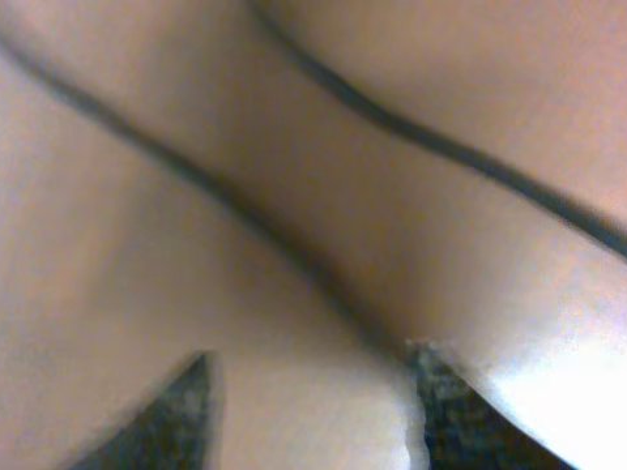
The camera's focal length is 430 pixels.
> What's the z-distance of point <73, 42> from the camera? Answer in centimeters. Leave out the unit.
15.4
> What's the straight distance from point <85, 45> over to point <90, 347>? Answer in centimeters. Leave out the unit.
11.2
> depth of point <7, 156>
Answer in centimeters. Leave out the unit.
16.5
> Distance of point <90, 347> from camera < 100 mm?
No
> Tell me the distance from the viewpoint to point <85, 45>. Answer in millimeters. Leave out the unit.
152
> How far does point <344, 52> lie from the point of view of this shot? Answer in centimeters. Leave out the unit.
12.5
